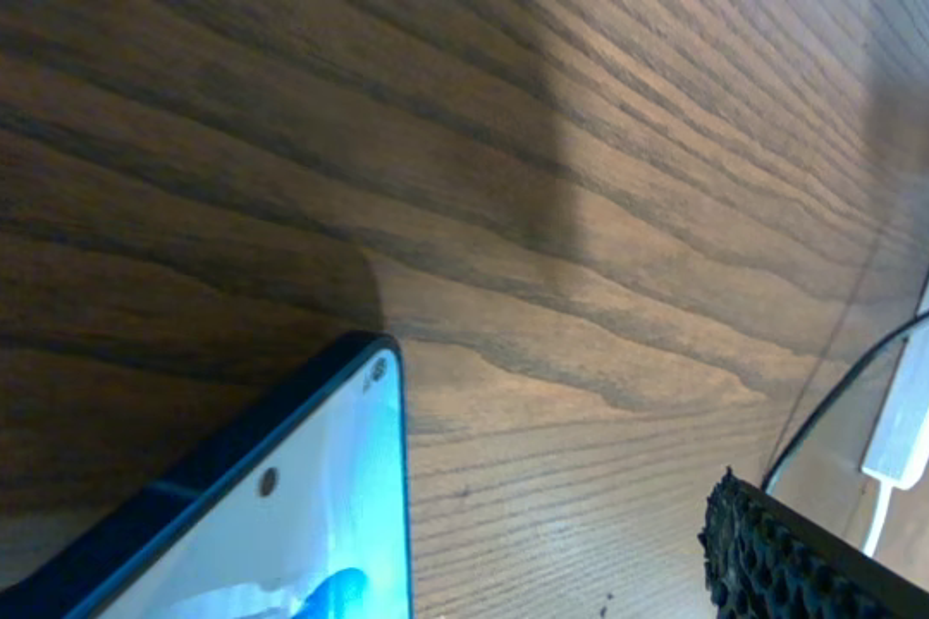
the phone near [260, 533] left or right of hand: left
